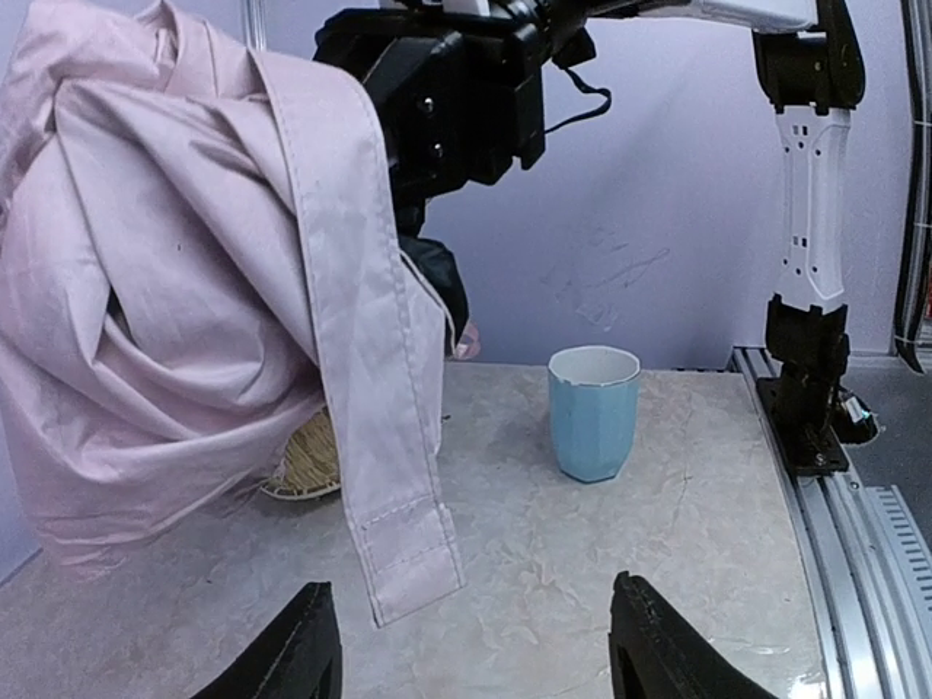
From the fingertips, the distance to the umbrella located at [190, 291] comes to 8.7 cm.
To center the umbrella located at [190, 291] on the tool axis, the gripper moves 6.0 cm left and 5.5 cm up.
